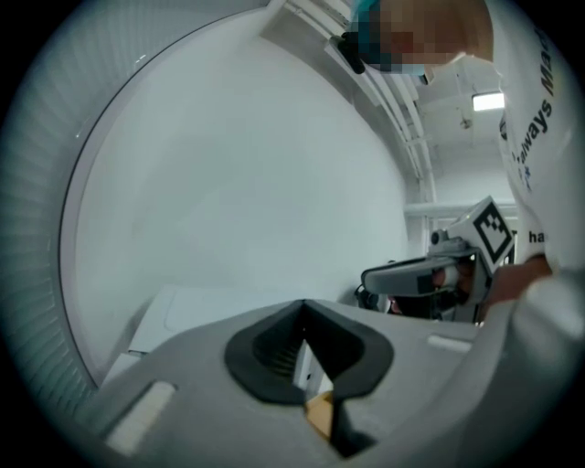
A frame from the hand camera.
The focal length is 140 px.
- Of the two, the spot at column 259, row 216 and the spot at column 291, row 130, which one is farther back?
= spot at column 291, row 130
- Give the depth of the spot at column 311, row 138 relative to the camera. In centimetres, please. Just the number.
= 76.1
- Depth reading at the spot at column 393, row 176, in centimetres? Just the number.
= 187.8
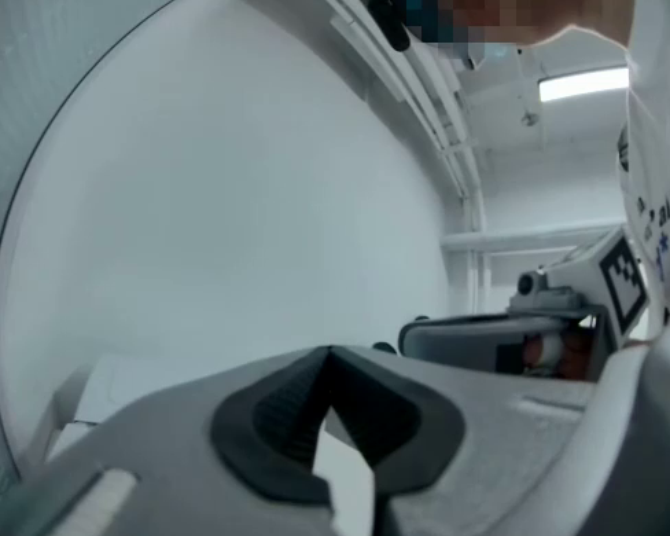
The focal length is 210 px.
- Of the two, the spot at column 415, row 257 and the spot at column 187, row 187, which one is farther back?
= spot at column 415, row 257
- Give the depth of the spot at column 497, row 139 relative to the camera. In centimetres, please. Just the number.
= 222.8
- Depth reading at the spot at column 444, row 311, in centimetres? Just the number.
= 268.3
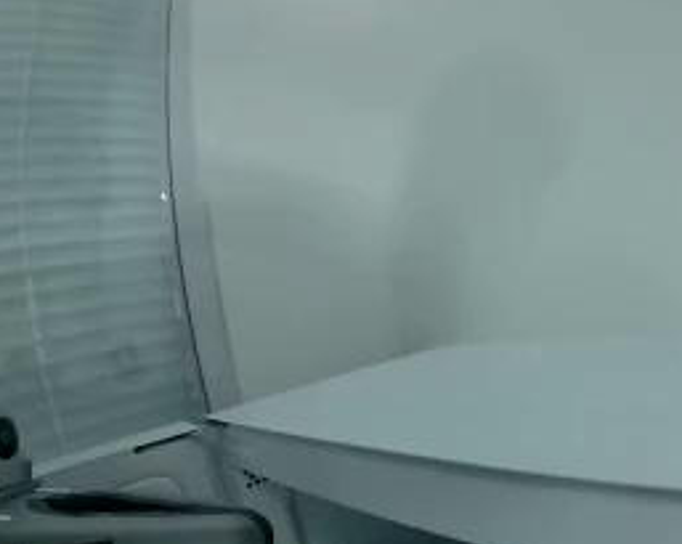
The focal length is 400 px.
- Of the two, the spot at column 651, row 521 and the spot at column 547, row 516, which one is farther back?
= spot at column 547, row 516
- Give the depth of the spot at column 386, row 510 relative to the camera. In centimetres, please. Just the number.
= 14.3
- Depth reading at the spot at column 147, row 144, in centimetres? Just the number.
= 51.4
